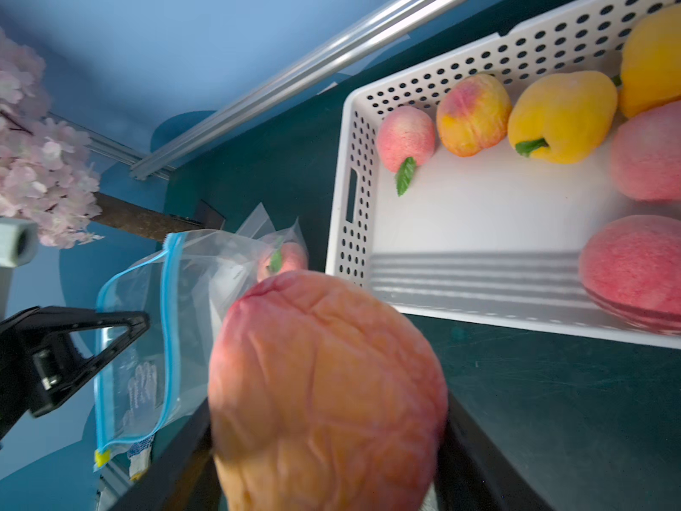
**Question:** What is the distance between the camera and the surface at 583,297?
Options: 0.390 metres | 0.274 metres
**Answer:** 0.274 metres

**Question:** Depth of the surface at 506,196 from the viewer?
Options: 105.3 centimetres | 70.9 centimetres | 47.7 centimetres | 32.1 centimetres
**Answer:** 32.1 centimetres

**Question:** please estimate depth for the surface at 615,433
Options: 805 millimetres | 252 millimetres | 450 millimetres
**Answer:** 252 millimetres

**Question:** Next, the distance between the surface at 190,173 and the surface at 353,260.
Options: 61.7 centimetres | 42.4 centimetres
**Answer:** 61.7 centimetres

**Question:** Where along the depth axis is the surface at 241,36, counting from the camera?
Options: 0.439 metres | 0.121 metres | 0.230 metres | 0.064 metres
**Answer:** 0.439 metres

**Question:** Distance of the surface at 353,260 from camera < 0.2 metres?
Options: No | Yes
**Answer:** No

